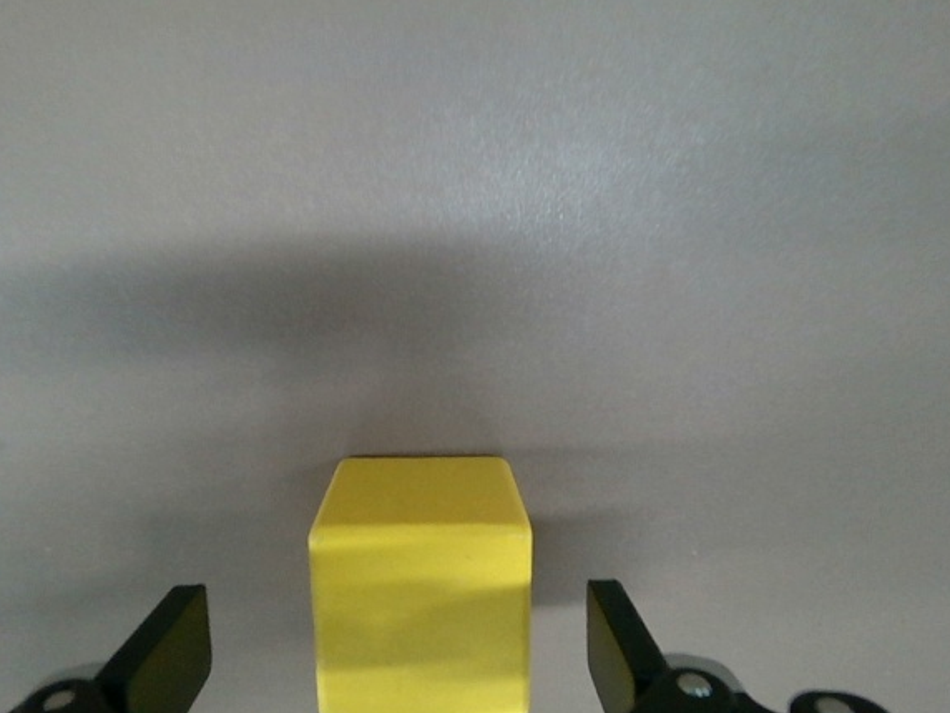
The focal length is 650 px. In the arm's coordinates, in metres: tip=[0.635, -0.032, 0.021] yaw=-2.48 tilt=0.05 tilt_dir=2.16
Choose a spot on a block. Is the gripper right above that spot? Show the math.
Block: at (421, 610)
Spot straight below the gripper: (398, 594)
Gap right in the picture: about 0.006 m
Gap up in the picture: about 0.006 m, after correcting for the viewing angle (in raw pixels, the point is below the landing spot)
Picture right, in the arm's axes = (cos(yaw), sin(yaw)) = (cos(-2.48), sin(-2.48)) = (-0.789, -0.614)
Picture up, in the arm's axes = (-sin(yaw), cos(yaw)) = (0.614, -0.789)
Move = gap right * picture right + gap up * picture up = 0.006 * (-0.789, -0.614) + 0.006 * (0.614, -0.789) = (-0.001, -0.008) m
New position = tip + move = (0.635, -0.032) + (-0.001, -0.008) = (0.634, -0.040) m
Distance to move = sqrt((-0.001)^2 + (-0.008)^2) = 0.008 m
Lined up (within 0.02 m)? 0.008 < 0.02, so yes
